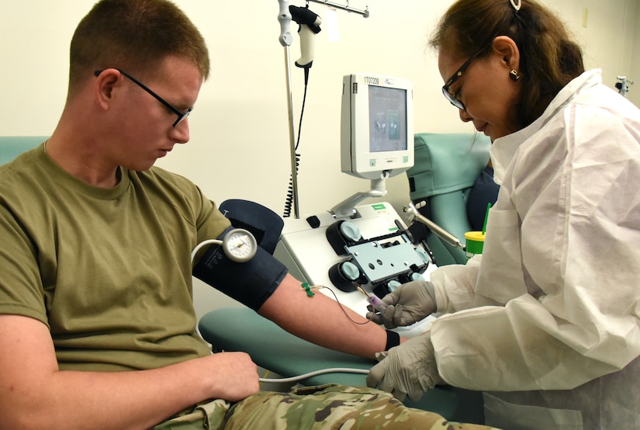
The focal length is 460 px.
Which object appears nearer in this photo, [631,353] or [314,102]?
[631,353]

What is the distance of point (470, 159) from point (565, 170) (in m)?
1.53

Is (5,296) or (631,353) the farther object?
(631,353)

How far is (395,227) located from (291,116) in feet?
1.83

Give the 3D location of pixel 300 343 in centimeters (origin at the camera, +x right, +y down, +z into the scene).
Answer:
(-5, 33, 118)

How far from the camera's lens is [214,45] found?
1.78 m

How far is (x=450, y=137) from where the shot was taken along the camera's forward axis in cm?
230

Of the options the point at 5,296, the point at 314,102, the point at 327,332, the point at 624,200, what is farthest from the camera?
the point at 314,102

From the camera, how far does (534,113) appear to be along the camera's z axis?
1.08 meters

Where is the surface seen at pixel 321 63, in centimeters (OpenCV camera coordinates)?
(1, -72, 216)

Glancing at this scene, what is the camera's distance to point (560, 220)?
835 mm

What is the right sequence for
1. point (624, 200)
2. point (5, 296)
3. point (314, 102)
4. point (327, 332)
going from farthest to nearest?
point (314, 102) > point (327, 332) > point (624, 200) > point (5, 296)

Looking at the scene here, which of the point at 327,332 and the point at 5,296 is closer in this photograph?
the point at 5,296

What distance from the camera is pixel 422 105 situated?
273cm

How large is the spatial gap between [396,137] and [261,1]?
33.0 inches

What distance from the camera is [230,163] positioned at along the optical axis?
6.21 ft

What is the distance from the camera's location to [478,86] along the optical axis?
1.09m

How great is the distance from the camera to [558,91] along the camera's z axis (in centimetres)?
104

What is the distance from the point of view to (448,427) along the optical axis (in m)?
0.72

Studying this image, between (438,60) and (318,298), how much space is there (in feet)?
2.25

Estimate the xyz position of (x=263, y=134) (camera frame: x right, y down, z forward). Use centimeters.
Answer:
(-25, -35, 199)

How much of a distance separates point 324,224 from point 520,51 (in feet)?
2.55

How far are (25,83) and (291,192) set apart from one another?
3.17ft
